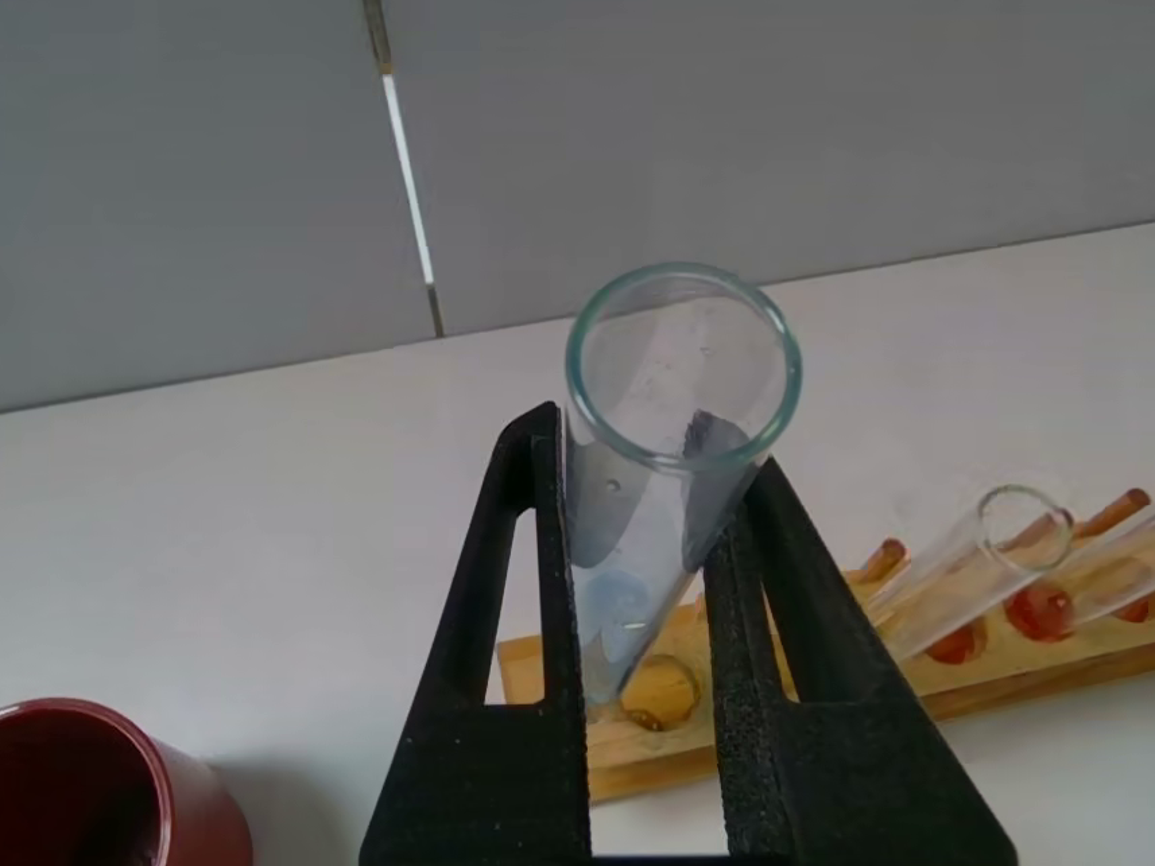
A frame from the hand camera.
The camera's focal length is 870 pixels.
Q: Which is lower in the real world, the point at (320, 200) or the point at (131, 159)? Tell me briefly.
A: The point at (320, 200) is lower.
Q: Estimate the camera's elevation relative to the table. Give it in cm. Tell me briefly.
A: The camera is at 34.1 cm.
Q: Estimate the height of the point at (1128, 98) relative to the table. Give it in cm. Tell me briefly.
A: It's 9.0 cm up.
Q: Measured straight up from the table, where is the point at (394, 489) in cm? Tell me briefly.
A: It's 0.0 cm up.
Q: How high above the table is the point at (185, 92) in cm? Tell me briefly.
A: It's 15.5 cm up.
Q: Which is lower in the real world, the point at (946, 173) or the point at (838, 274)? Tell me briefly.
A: It's the point at (838, 274).
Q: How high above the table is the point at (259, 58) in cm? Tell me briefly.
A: It's 16.2 cm up.
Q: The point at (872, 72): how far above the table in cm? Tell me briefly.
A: It's 12.3 cm up.
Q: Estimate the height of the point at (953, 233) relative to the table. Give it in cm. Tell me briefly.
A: It's 1.6 cm up.
